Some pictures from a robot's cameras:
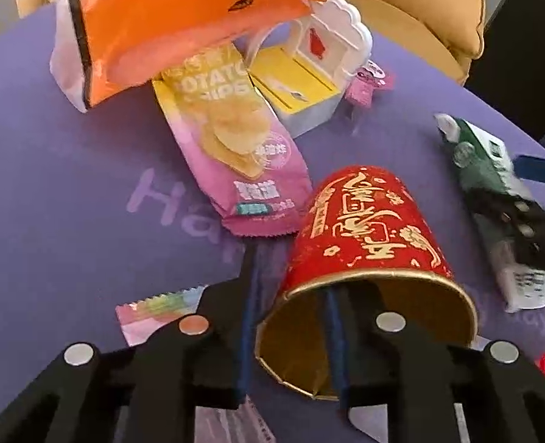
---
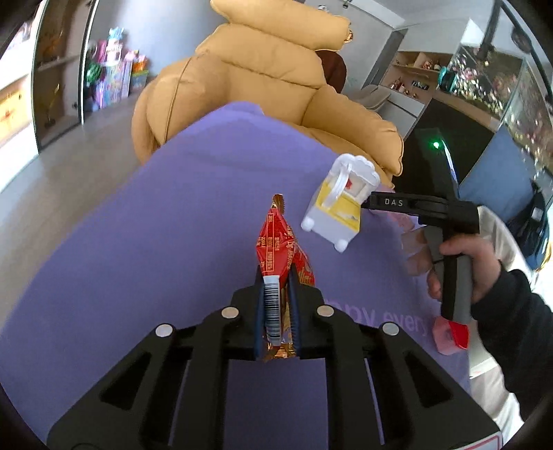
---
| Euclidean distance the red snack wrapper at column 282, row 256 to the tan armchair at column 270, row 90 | 76.0 centimeters |
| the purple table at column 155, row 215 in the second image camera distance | 15.2 centimeters |
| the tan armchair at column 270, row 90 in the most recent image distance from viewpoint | 67.8 centimeters |
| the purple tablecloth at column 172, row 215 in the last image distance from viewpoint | 15.9 centimeters |
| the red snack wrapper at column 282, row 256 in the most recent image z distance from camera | 10.7 centimeters |
